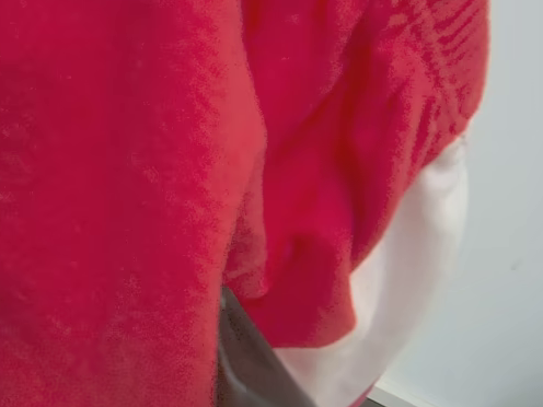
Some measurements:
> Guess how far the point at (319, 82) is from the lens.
approx. 0.125 m
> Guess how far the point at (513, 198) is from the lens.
approx. 0.587 m
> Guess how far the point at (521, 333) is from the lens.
approx. 0.625 m
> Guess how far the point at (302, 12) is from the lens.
approx. 0.123 m
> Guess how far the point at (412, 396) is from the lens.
approx. 0.694 m
